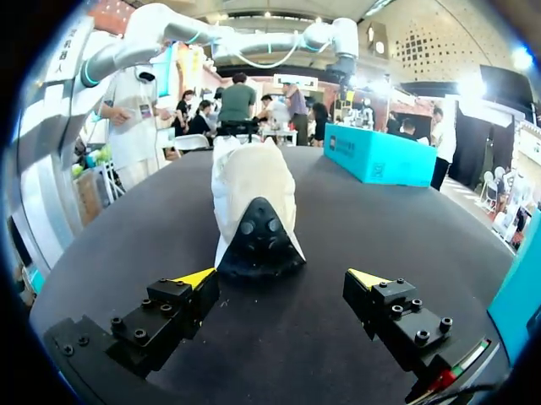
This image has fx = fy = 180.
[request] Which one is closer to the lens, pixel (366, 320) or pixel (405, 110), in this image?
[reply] pixel (366, 320)
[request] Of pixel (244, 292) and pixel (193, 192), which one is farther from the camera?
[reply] pixel (193, 192)
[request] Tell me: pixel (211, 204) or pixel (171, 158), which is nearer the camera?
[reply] pixel (211, 204)
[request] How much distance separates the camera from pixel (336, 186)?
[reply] 0.399 meters
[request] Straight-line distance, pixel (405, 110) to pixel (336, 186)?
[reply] 5.601 meters
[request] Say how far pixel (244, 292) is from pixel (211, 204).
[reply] 0.197 meters
